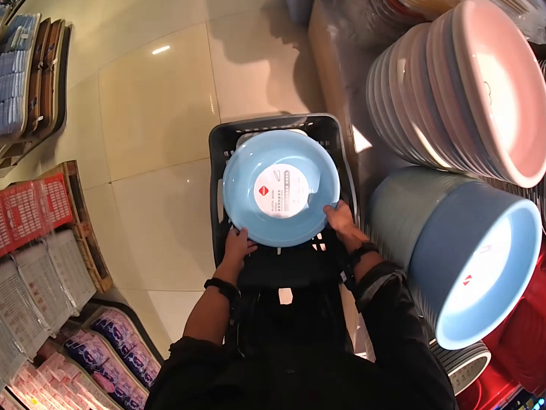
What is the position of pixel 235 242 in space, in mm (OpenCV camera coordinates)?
(-92, 93, 548)

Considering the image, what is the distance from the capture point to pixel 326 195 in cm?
69.7

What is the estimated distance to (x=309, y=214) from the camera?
710 millimetres

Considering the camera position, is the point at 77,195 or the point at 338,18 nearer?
the point at 338,18

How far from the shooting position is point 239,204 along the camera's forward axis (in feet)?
2.17

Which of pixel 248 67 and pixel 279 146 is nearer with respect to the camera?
pixel 279 146

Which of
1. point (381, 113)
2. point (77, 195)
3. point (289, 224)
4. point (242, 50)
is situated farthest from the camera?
point (77, 195)

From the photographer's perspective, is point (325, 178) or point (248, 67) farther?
point (248, 67)

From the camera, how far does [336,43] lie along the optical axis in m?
0.59

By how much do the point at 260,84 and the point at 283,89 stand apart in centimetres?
11.1

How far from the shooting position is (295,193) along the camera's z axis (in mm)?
711

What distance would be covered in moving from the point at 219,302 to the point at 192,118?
947mm

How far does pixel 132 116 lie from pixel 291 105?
0.88 metres

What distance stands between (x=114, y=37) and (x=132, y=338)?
2159 mm

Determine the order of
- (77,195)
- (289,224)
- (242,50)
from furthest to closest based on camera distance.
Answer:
(77,195)
(242,50)
(289,224)

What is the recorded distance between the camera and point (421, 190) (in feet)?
1.45

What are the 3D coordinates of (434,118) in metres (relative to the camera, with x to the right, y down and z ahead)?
(0.288, -0.151, 0.307)

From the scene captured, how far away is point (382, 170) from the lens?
26.00 inches

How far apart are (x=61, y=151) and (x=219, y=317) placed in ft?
5.45

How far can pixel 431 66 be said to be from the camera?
25.3 centimetres

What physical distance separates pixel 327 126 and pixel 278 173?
0.22 meters

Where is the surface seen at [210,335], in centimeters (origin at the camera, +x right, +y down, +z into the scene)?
(-11.2, 24.2, 36.2)

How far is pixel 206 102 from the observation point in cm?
102.9
